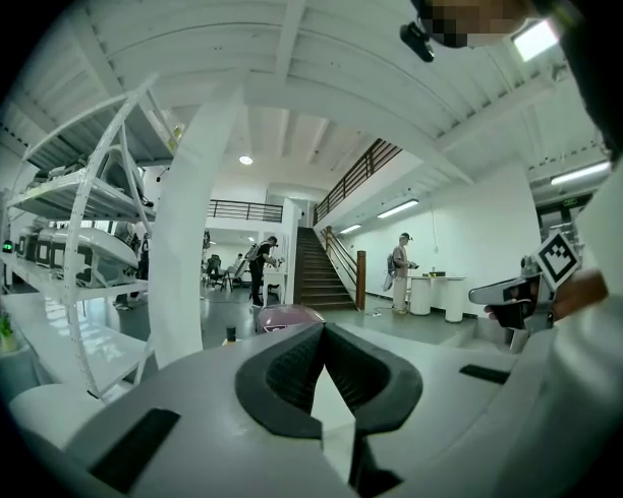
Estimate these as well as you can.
Seen from the camera, pixel <392, 208> lies at a depth of 3.14 meters.
From pixel <223, 296> to pixel <392, 208> it is 4.81 meters.
Pixel <223, 296> sits 3.79 meters from the camera.
